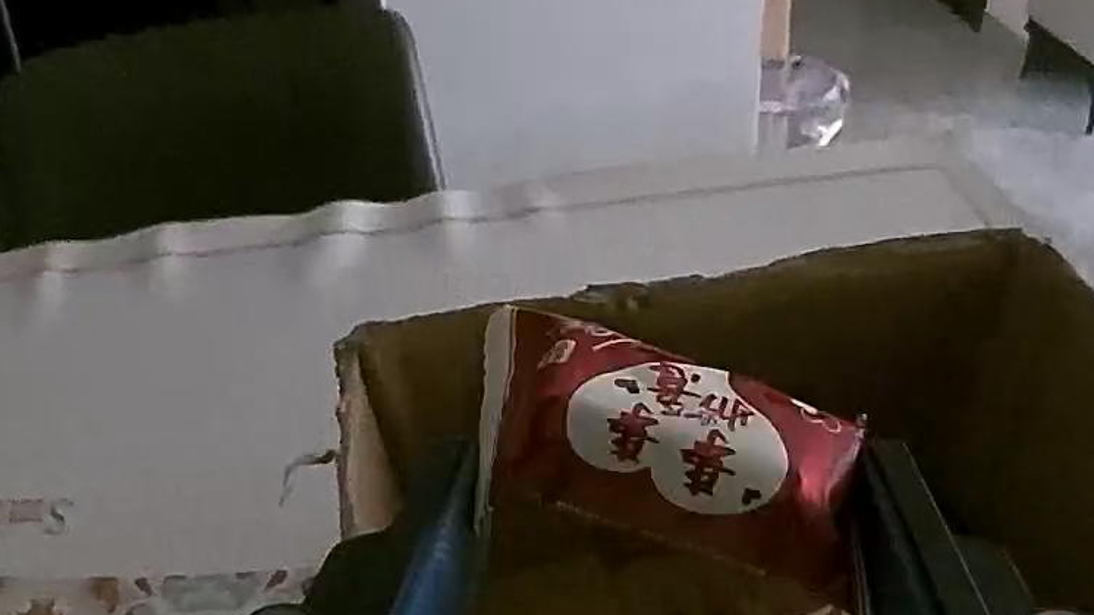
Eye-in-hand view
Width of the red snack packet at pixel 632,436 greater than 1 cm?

Yes.

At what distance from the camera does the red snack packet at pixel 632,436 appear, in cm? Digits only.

10.7

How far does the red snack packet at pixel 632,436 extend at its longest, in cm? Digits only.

4.6

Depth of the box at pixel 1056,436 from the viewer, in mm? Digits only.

290

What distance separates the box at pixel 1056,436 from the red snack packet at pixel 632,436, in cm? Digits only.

23.6

